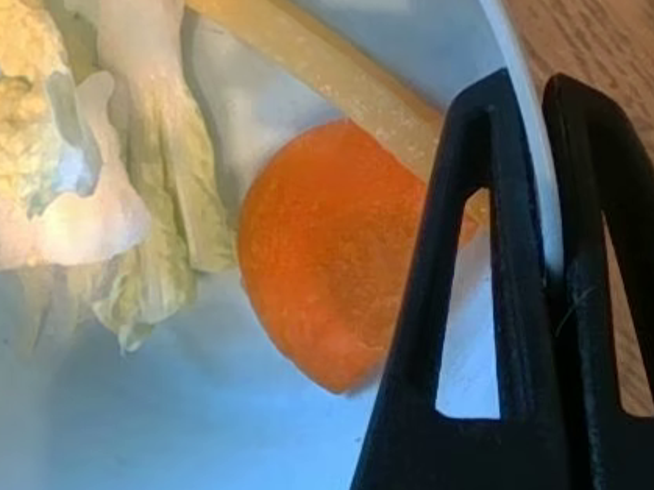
1. Find the depth of the spot at (144, 418). (Unit: m) Round it.
0.17
2. Range to the orange slice seen at (325, 245), in m? Round it.
0.16
3. I need the actual distance from the long pale-orange strip seen at (234, 7) to the orange slice seen at (325, 245), not the on-screen one. (Unit: m) Round it.
0.04
